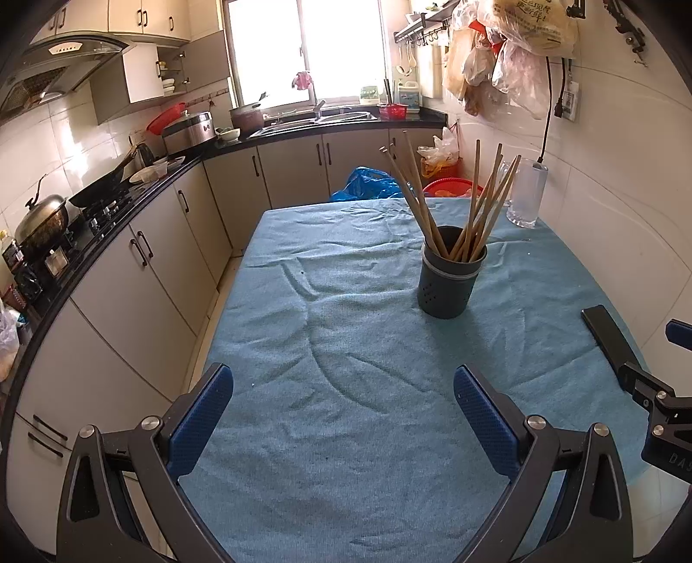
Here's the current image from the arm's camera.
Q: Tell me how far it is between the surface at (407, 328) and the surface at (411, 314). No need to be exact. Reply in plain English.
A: Straight-line distance, the surface at (407, 328) to the surface at (411, 314): 1 inch.
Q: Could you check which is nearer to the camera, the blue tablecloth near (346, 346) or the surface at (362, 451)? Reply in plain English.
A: Between the surface at (362, 451) and the blue tablecloth near (346, 346), the nearer to the camera turns out to be the surface at (362, 451).
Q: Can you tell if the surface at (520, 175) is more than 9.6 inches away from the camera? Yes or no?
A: Yes.
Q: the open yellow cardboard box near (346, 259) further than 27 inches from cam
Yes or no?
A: I can't see the open yellow cardboard box here.
